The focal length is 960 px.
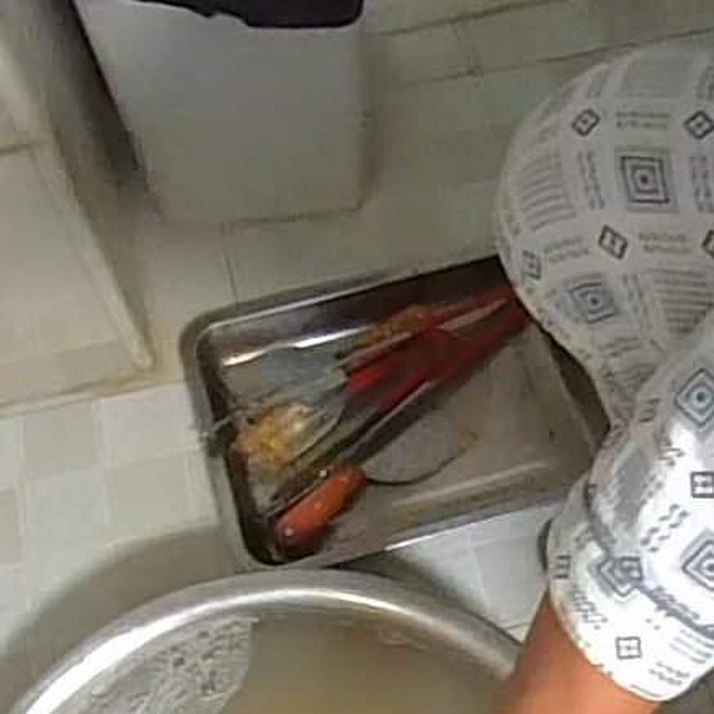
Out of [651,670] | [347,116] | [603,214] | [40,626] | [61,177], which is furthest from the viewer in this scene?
[347,116]

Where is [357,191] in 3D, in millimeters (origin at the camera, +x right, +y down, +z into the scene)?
(1, -160, 999)

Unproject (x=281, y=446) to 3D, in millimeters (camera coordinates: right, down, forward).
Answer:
(-67, 83, 854)

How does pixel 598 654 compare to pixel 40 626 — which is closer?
pixel 598 654

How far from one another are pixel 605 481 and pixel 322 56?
60.3 centimetres

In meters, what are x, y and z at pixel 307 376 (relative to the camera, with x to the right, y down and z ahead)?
(-0.044, 0.022, 0.878)

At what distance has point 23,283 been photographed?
29.66 inches

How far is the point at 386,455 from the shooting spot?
33.08 inches

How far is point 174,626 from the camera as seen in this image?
0.63 m

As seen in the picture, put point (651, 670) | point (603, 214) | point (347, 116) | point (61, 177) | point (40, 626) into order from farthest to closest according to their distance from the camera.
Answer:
point (347, 116), point (40, 626), point (61, 177), point (603, 214), point (651, 670)

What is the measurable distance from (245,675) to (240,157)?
1.602 ft

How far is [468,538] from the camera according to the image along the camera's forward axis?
77.4cm

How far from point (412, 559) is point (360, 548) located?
1.90 inches

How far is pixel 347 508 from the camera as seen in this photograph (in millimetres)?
809

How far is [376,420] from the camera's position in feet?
2.82

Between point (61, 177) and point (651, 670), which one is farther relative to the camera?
point (61, 177)

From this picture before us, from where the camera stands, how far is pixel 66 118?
84.5cm

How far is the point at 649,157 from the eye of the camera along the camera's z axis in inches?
15.34

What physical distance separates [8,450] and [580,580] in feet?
2.09

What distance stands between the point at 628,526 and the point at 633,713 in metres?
0.07

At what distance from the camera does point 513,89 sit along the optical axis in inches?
43.51

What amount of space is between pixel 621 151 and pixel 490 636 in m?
0.35
